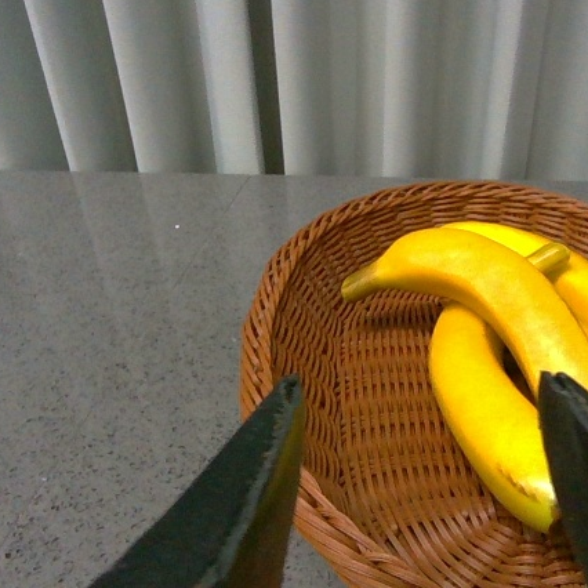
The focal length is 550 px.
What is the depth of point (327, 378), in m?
0.308
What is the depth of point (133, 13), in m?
0.565
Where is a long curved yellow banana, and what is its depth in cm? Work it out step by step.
Location: (489, 416)
Edges: (456, 439), (528, 401)
Apparent size = sqrt((528 - 456)^2 + (439 - 401)^2) = 81 px
Actual size: about 3.6 cm
Distance = focal length * actual size / apparent size = 550 * 3.6 / 81 = 24.4 cm
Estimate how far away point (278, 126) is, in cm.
62.7
